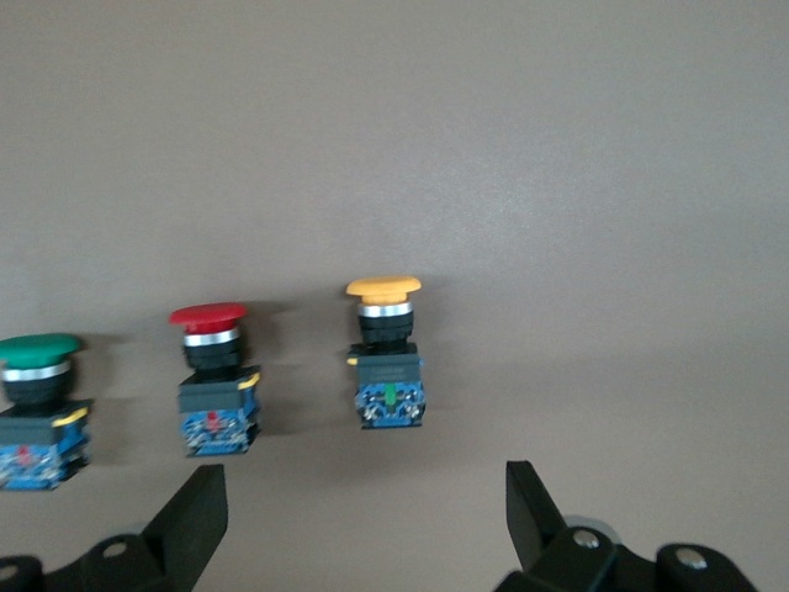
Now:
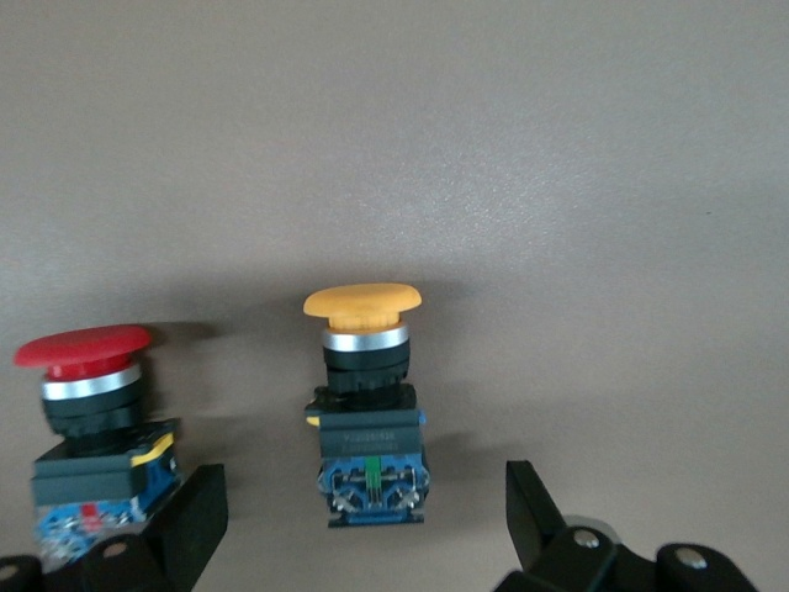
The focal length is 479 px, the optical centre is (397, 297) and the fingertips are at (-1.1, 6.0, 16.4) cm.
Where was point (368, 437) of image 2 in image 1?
[387, 371]
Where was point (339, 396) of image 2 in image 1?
[369, 345]
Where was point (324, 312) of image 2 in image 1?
[360, 292]
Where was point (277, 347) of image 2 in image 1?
[327, 317]
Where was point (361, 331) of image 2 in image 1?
[383, 304]
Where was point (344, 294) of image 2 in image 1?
[372, 281]
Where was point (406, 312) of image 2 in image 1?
[411, 293]
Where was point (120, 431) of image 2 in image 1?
[230, 367]
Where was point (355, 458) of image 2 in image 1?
[379, 384]
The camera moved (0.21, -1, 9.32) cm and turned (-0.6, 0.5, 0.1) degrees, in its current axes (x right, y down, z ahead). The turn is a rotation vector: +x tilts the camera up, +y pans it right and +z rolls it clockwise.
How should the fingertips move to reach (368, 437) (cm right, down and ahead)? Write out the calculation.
Match in image 1: (387, 371)
Lens distortion: small
With the camera's turn undone = (387, 371) rotated by (0.6, -0.5, -0.1) degrees = (383, 366)
Disparity in y = 366 − 437 = -71 px
Pixels from centre = 366 − 297 = 69 px
Depth = (focal length × move down − pixels from centre × move ahead) / disparity = (479 × (-1) − 69 × 9.32) / (-71) = (-479 − 643.08) / (-71) = -1122.08 / (-71) = 15.8 cm
Right of the camera = (x − centre x) × depth / focal length = (368 − 397) × 15.8 / 479 = -1.0 cm
Down from the camera = (y − centre y) × depth / focal length = (437 − 297) × 15.8 / 479 = 4.6 cm
Offset = (right, down, depth) − fingertips = (-1.0, 4.6, 15.8) − (-1.1, 6.0, 16.4) = (0.1, -1.4, -0.6) cm
Is that point where the fingertips would close? maybe
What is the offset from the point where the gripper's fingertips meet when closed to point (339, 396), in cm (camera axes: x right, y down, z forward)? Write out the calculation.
Match in image 1: (369, 345)
Lens distortion: small
With the camera's turn undone = (369, 345) rotated by (0.6, -0.5, -0.1) degrees = (365, 340)
Disparity in y = 340 − 396 = -56 px
Pixels from centre = 340 − 297 = 43 px
Depth = (focal length × move down − pixels from centre × move ahead) / disparity = (479 × (-1) − 43 × 9.32) / (-56) = (-479 − 400.76) / (-56) = -879.76 / (-56) = 15.7 cm
Right of the camera = (x − centre x) × depth / focal length = (339 − 397) × 15.7 / 479 = -1.9 cm
Down from the camera = (y − centre y) × depth / focal length = (396 − 297) × 15.7 / 479 = 3.2 cm
Offset = (right, down, depth) − fingertips = (-1.9, 3.2, 15.7) − (-1.1, 6.0, 16.4) = (-0.8, -2.8, -0.7) cm
Is that point where the fingertips would close? no
